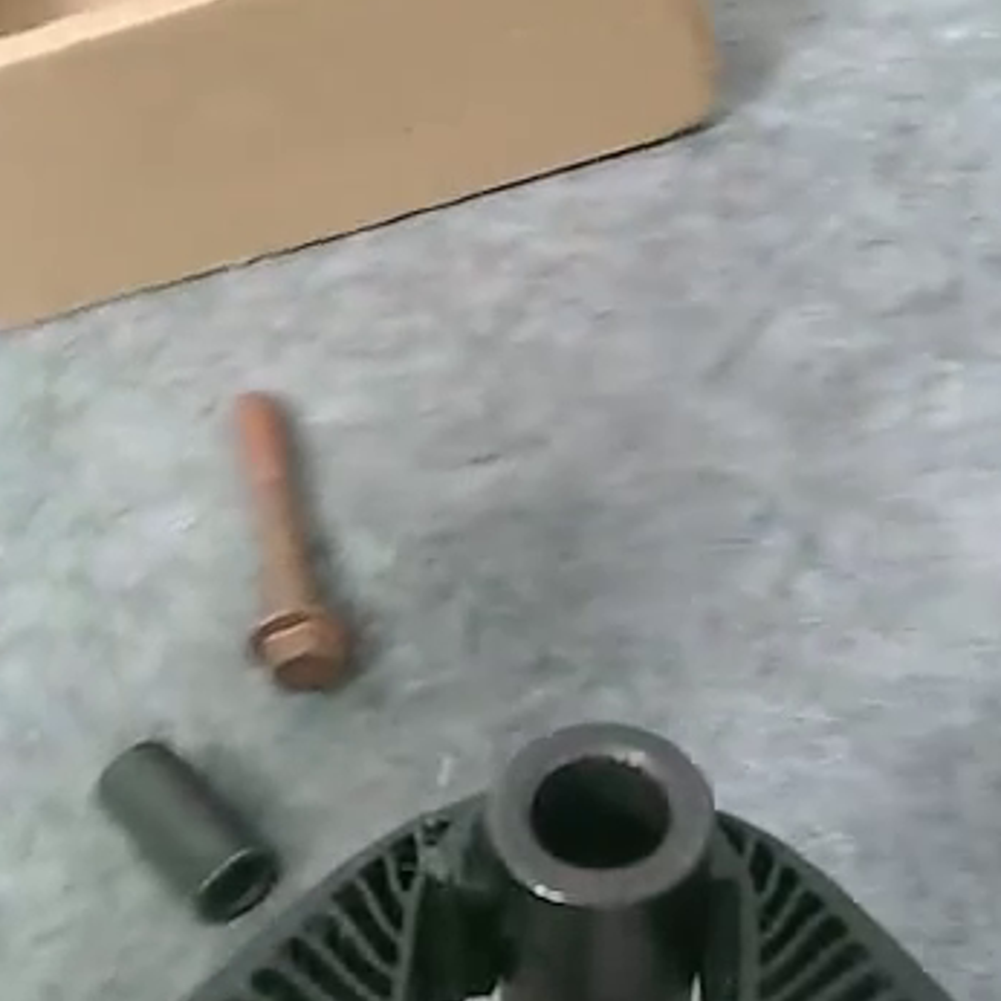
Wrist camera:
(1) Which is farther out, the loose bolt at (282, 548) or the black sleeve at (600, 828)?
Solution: loose bolt
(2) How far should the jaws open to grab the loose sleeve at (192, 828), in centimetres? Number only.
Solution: 1.8
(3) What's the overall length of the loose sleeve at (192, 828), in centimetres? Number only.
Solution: 3.8
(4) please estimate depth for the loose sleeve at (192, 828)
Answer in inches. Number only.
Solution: 9.2
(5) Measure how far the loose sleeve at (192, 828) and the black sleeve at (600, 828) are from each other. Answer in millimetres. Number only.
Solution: 146
